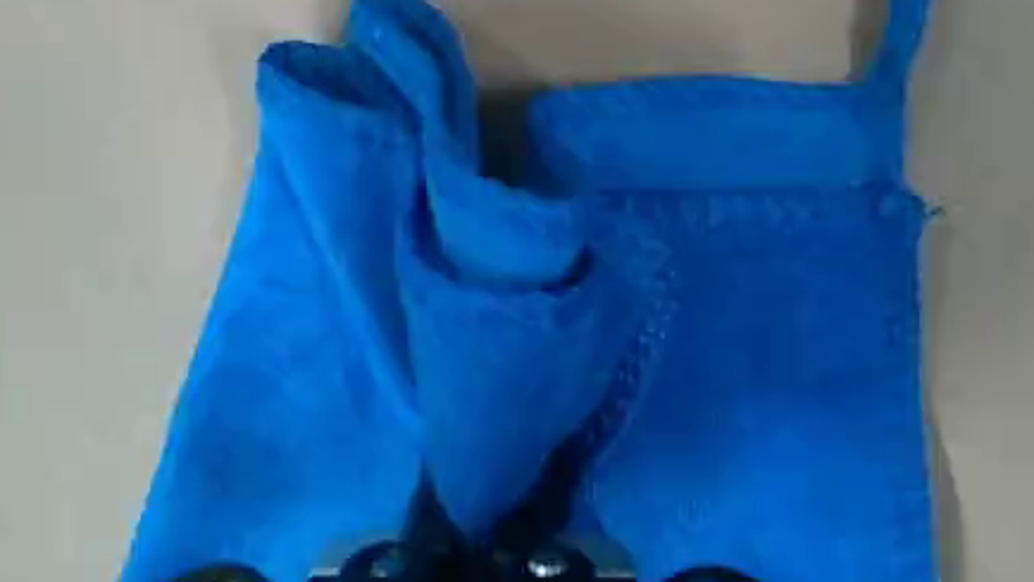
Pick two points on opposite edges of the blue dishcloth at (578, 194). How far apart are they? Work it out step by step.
Physical size ≈ 11.0 cm
Edges: (257, 164), (921, 228)
Size in pixels = √((921 - 257)² + (228 - 164)²) = 667 px
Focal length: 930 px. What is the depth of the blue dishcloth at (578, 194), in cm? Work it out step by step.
Depth = focal length × physical size / size in pixels = 930 × 11.0 / 667 = 15.3 cm
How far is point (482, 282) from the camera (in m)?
0.127
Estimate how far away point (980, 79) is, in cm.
14.2
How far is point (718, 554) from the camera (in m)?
0.149
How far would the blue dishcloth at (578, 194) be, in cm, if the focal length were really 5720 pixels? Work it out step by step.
Depth = focal length × physical size / size in pixels = 5720 × 11.0 / 667 = 94.3 cm
